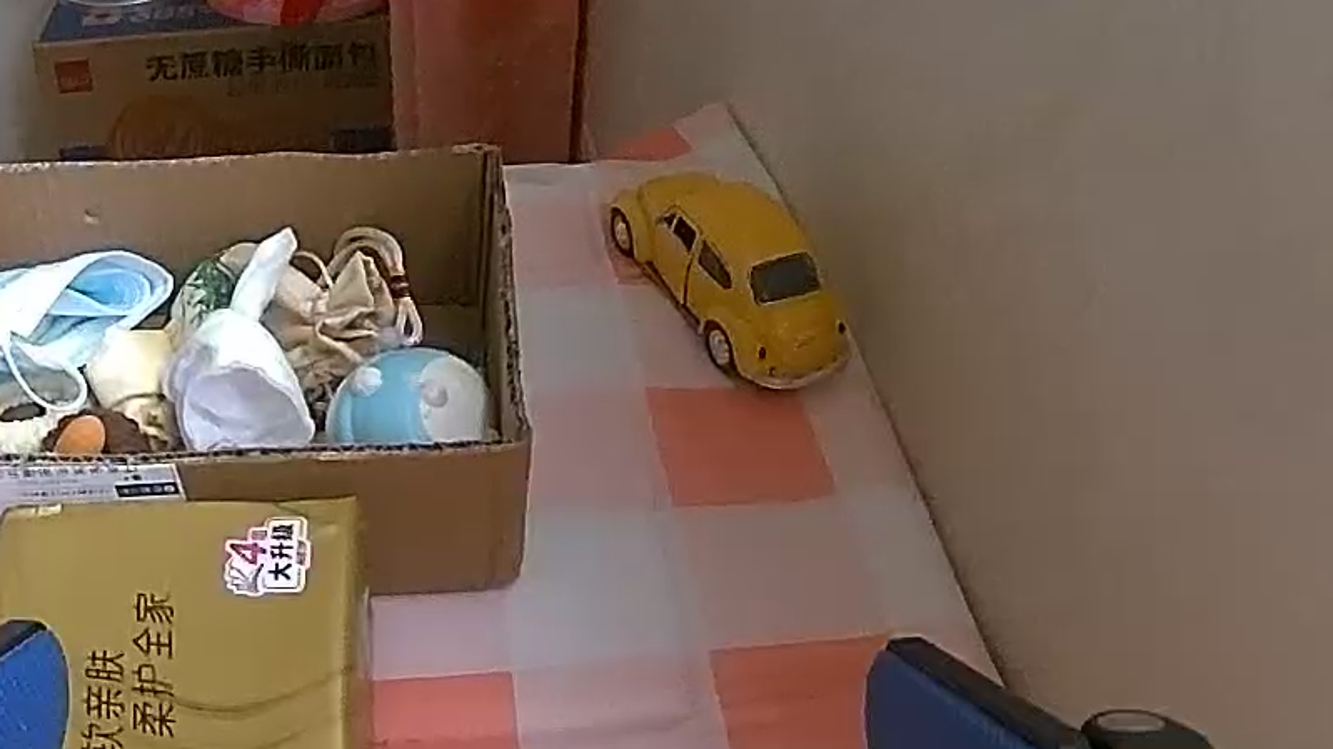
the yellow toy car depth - 0.421 meters.
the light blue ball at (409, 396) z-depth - 0.335 meters.
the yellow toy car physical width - 0.051 meters.
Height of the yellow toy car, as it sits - 0.040 meters.
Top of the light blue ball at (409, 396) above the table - 0.063 meters.
